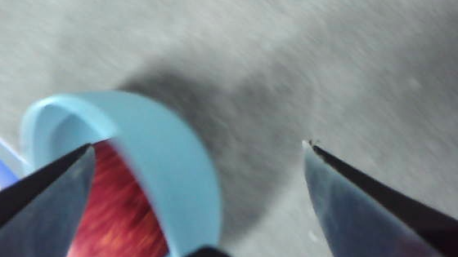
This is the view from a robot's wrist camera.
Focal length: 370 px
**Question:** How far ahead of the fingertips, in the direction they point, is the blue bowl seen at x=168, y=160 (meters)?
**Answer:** 0.045

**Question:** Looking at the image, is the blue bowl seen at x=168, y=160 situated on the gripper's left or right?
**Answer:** left

